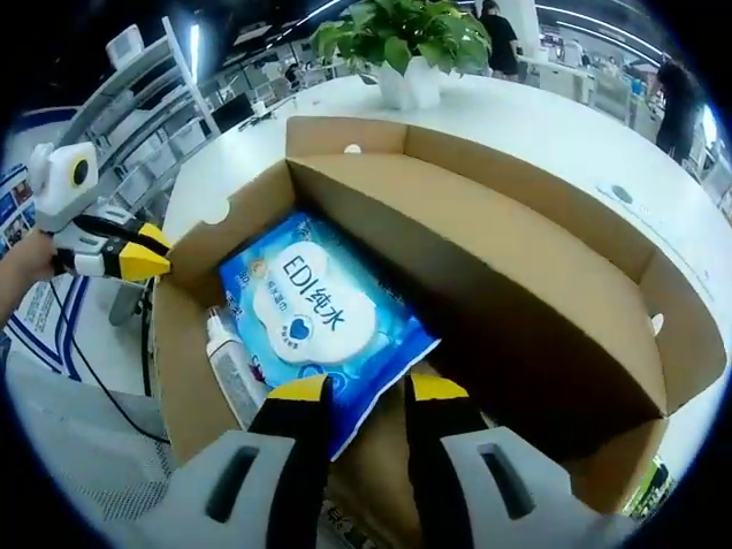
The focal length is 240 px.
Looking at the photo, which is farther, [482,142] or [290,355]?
[482,142]

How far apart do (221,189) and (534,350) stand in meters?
0.56

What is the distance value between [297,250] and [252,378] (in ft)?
0.35

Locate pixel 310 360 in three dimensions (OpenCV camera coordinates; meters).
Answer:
(-0.035, 0.054, 0.141)

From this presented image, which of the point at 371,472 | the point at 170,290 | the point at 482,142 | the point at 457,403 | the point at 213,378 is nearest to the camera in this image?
the point at 457,403

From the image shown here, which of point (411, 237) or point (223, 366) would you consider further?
point (223, 366)

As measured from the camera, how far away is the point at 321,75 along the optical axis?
4.34 metres

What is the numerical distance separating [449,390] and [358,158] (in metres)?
0.20

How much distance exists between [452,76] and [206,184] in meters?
0.94

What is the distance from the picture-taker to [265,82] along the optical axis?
4.03 m

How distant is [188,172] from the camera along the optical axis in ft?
2.51

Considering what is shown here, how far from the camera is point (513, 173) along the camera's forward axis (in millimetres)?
171

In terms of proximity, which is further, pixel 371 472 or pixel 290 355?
pixel 290 355

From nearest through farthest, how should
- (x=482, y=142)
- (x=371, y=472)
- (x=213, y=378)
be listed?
(x=371, y=472) < (x=213, y=378) < (x=482, y=142)

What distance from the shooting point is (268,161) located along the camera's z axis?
0.44 m

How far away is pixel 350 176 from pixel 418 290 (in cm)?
8.2

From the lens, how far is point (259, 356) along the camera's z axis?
0.505 ft

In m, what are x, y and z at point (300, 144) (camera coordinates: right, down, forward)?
(-0.059, -0.119, 0.193)

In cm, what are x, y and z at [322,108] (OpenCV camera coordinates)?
(-13.8, -52.9, 63.6)

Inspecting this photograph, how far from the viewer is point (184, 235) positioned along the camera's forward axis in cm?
15.8

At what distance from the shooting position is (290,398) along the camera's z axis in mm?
88

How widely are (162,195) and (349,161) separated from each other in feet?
10.65

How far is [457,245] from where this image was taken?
8.9cm
